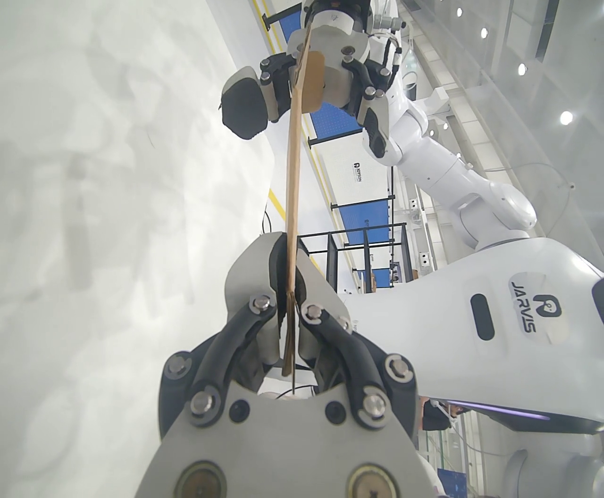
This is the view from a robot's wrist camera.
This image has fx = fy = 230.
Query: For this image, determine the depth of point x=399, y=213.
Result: 467.5 centimetres
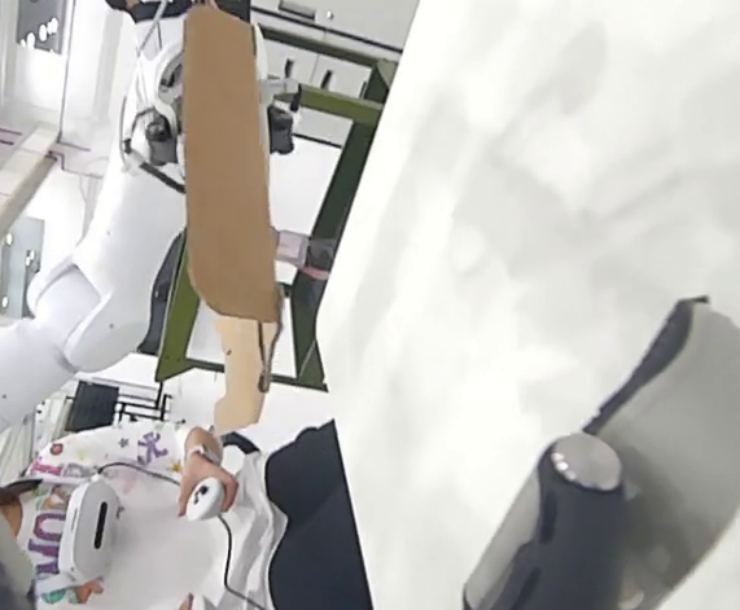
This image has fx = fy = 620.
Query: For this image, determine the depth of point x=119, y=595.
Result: 92.4 centimetres
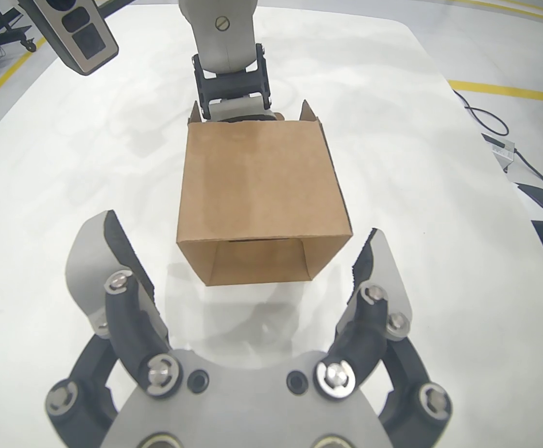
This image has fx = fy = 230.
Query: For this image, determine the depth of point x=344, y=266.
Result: 18.7 centimetres
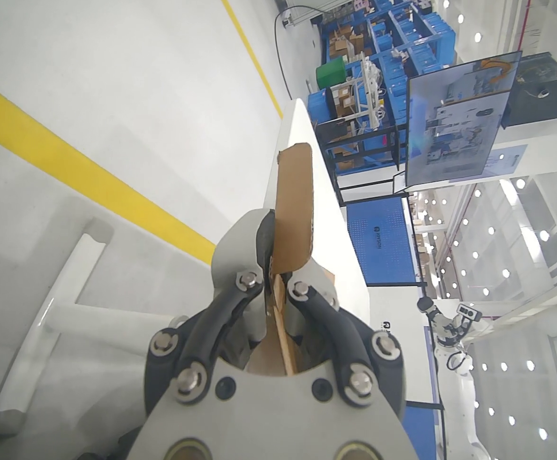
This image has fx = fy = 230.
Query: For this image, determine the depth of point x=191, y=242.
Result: 90.0 centimetres
